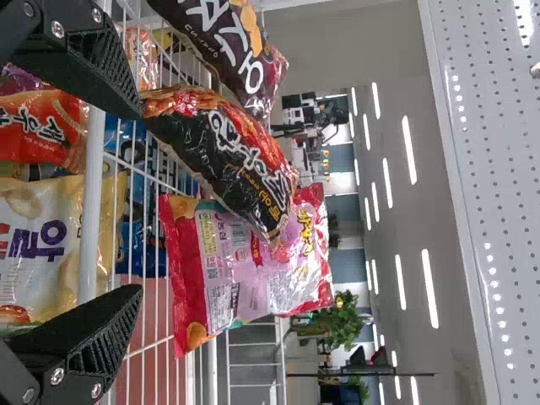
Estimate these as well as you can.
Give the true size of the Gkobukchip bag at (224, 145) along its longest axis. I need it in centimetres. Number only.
19.0
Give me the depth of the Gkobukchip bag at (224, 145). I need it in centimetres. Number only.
35.2
